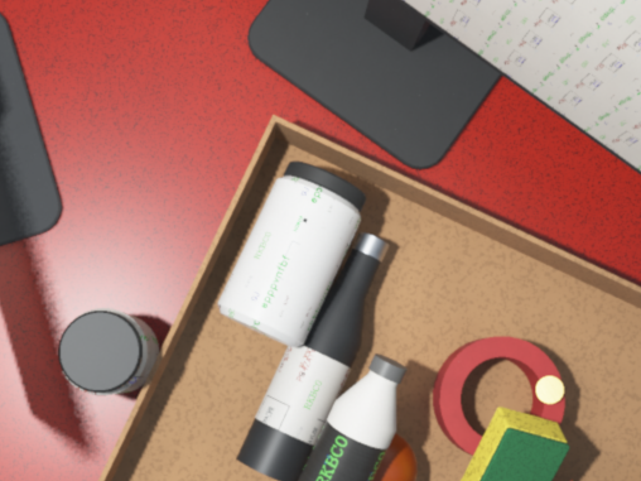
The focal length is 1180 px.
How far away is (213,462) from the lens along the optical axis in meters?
1.072

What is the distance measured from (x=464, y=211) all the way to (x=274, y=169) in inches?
7.37

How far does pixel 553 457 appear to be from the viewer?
0.991m

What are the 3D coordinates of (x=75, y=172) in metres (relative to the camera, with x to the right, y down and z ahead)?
(-0.227, -0.063, 1.098)

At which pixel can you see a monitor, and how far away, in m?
(559, 27), 0.820 m

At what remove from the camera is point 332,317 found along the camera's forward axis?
103.5cm

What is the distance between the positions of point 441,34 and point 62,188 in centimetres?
38.3

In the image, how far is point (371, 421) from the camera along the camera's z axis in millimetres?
961

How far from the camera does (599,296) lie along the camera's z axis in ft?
3.623

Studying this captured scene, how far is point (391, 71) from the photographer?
43.77 inches

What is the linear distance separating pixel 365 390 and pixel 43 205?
348 mm

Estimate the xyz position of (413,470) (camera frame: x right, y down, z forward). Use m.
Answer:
(0.081, 0.202, 1.026)

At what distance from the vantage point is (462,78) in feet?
3.655

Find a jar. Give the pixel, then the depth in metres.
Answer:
(293,253), 0.987 metres

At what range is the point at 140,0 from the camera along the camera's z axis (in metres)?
1.119
